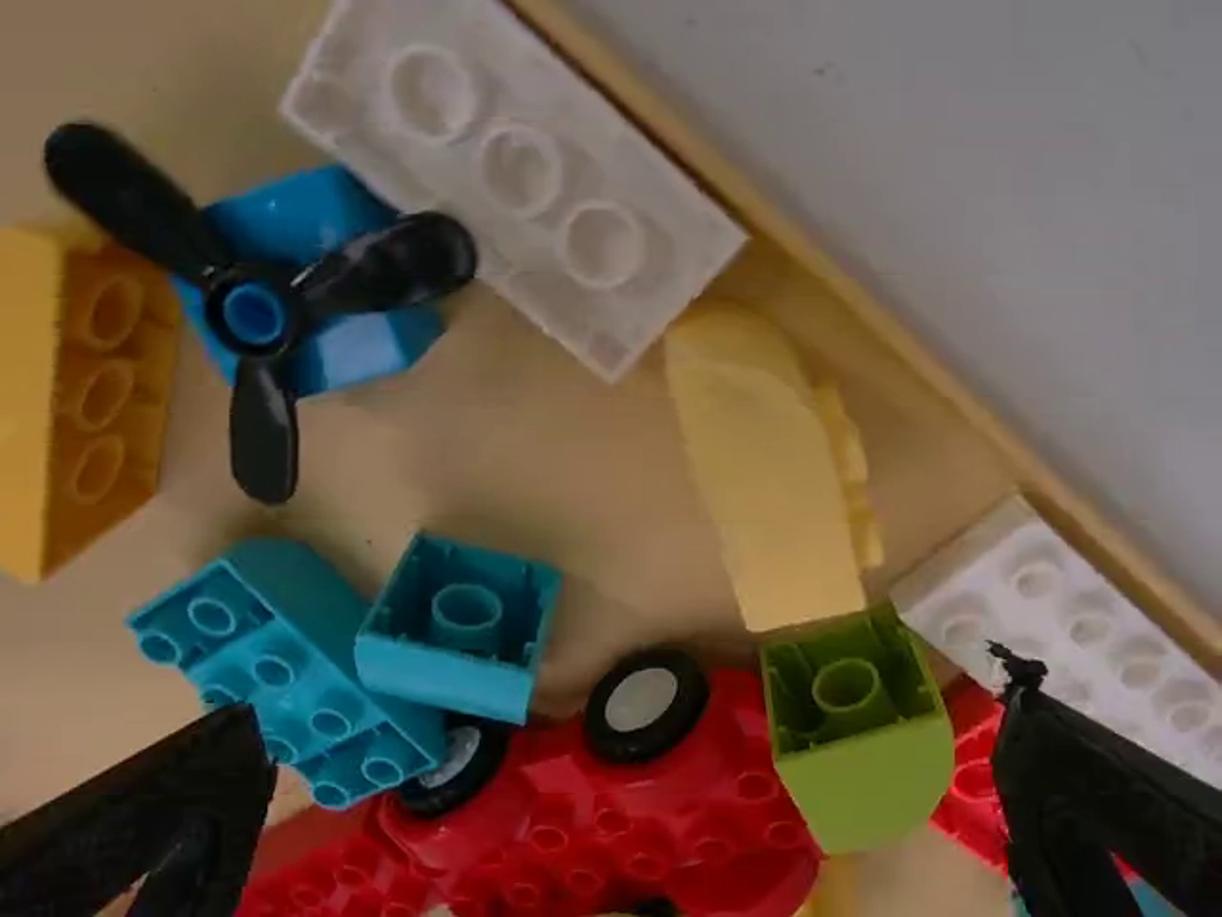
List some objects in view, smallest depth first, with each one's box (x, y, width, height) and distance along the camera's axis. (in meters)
1. blue block with propeller: [44, 122, 433, 382], 0.107 m
2. yellow toy piece: [664, 300, 218, 332], 0.110 m
3. white toy brick: [281, 0, 464, 380], 0.113 m
4. yellow toy piece: [0, 227, 179, 356], 0.115 m
5. green toy block: [762, 606, 193, 250], 0.134 m
6. teal toy brick: [355, 533, 206, 191], 0.139 m
7. white toy brick: [892, 497, 330, 292], 0.141 m
8. teal toy brick: [128, 539, 317, 271], 0.147 m
9. red toy brick: [239, 671, 582, 246], 0.156 m
10. red toy brick: [932, 678, 76, 195], 0.166 m

